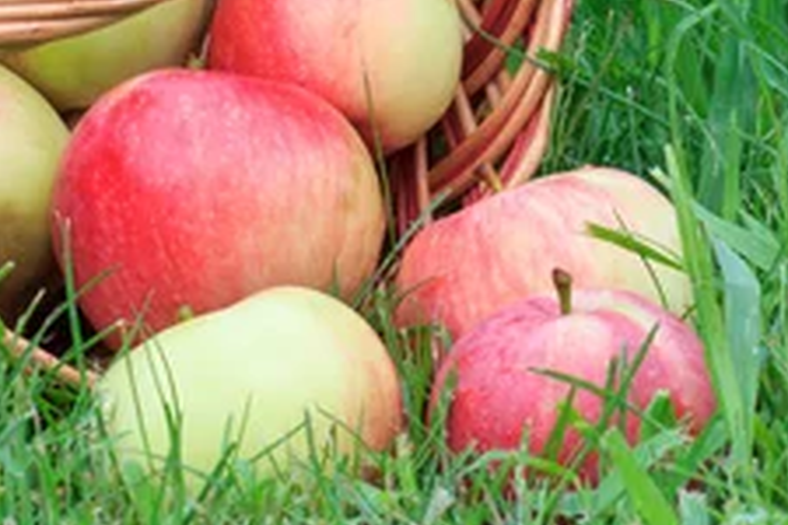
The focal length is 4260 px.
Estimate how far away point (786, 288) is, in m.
0.956
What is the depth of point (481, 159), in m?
1.035
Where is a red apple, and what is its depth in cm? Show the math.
Pixel: (211, 197)
Opposite edges: (54, 215), (376, 180)
Span in the image = √((376 - 54)² + (215 - 180)²) = 324 px
Real span ≈ 7.4 cm
Distance from the camera = focal length × real span / span in the image = 4260 × 7.4 / 324 = 97.3 cm
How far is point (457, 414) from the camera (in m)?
0.931
